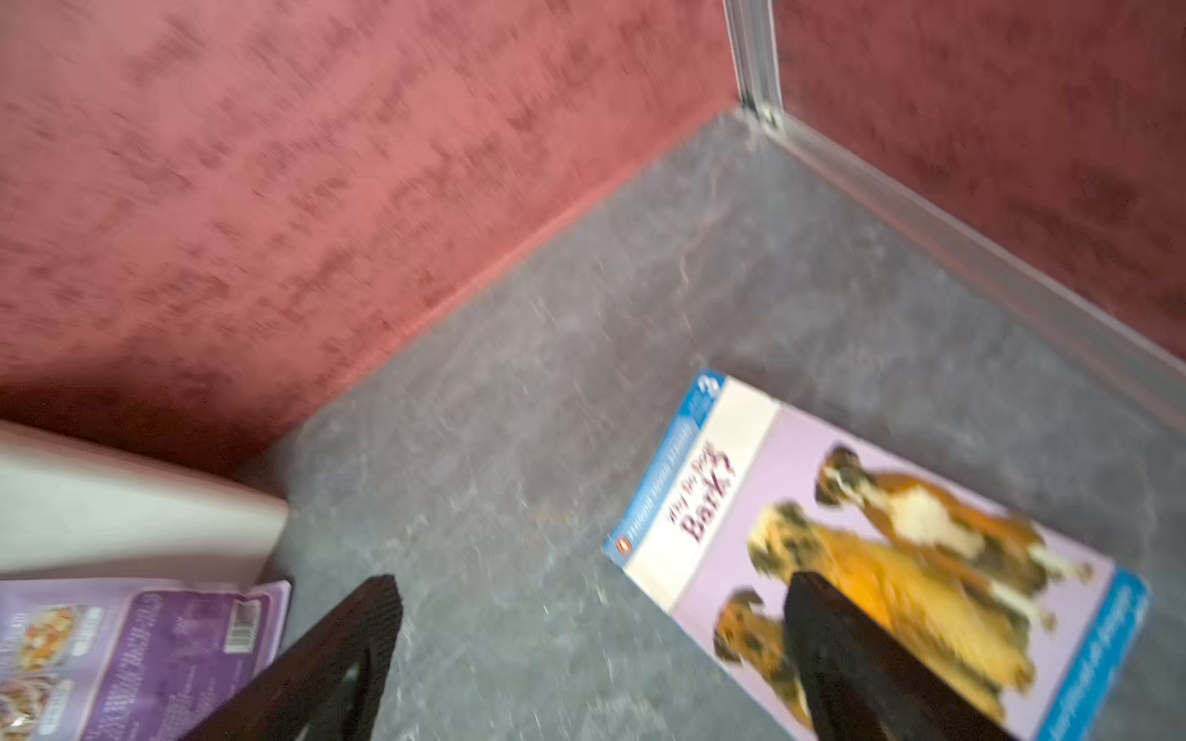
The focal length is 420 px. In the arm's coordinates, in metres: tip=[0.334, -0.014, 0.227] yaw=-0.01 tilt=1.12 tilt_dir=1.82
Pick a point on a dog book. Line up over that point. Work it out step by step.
Dog book: at (768, 498)
Where the gripper would land: (750, 640)
Error right in the image ~ 0.027 m
Error up in the image ~ 0.072 m
Image right, in the arm's axes = (cos(yaw), sin(yaw)) = (cos(-0.01), sin(-0.01)) = (1.000, -0.010)
Image up, in the arm's axes = (-sin(yaw), cos(yaw)) = (0.010, 1.000)
Move = error right * image right + error up * image up = 0.027 * (1.000, -0.010) + 0.072 * (0.010, 1.000) = (0.028, 0.072) m
Goal = tip + move = (0.334, -0.014) + (0.028, 0.072) = (0.362, 0.058) m
Length of the move = sqrt(0.028**2 + 0.072**2) = 0.077 m
Lined up to begin with (within 0.02 m)? 0.077 >= 0.02, so no
